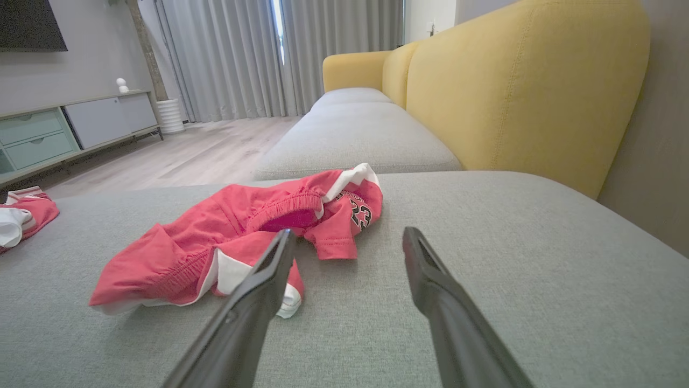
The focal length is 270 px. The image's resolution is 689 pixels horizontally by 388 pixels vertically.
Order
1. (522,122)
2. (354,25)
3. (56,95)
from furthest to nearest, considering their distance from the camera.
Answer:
(354,25), (56,95), (522,122)

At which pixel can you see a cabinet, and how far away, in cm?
(65, 130), 177.3 cm

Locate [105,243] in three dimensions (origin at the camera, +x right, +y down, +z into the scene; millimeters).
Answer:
(-299, 36, 322)

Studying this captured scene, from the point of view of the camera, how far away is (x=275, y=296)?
8.4cm

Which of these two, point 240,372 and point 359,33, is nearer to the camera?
point 240,372

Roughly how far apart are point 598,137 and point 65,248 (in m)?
0.96

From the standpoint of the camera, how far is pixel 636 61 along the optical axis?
488mm

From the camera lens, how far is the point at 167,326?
8.51 inches

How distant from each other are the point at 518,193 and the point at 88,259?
0.57 metres

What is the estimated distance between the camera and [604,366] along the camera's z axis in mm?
174

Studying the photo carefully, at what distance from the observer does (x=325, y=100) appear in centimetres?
188.1

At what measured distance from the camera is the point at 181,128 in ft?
10.04

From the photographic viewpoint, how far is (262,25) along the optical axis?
3154 mm

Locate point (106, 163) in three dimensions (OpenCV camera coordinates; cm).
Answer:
(-197.1, -42.8, 212.4)

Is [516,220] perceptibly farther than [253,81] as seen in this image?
No

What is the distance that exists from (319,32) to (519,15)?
10.810ft

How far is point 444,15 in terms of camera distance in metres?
1.71

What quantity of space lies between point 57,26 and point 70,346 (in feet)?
10.12
